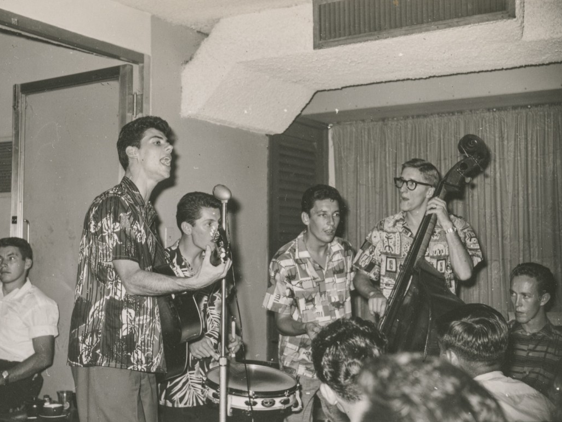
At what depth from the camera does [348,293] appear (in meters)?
3.87

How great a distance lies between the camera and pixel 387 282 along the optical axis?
3841 millimetres

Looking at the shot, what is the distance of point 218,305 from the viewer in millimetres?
3690

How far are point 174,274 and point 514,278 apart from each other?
211cm

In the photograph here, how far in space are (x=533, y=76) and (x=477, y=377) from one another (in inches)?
135

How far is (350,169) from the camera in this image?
568cm

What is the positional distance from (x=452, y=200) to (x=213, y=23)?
2.56 m

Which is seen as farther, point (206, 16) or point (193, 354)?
point (206, 16)

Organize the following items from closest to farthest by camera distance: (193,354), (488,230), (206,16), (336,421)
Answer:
(336,421)
(193,354)
(206,16)
(488,230)

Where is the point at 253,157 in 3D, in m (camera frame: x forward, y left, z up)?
(5.00, 0.24, 0.46)

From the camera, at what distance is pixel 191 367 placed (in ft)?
11.6

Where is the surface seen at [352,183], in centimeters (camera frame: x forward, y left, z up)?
(565, -69, 26)

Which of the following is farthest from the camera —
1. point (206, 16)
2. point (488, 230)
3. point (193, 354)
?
point (488, 230)

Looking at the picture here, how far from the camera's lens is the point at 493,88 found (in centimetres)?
489

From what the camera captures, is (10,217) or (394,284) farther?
(10,217)

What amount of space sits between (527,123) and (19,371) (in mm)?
4430

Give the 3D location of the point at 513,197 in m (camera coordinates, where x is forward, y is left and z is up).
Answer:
(4.98, -1.96, 0.12)

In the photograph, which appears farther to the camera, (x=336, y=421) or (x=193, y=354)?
(x=193, y=354)

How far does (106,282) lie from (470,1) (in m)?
2.53

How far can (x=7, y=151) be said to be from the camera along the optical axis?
16.4ft

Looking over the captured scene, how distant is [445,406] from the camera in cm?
118

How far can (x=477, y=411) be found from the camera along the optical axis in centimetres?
120

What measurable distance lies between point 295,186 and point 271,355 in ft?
5.03
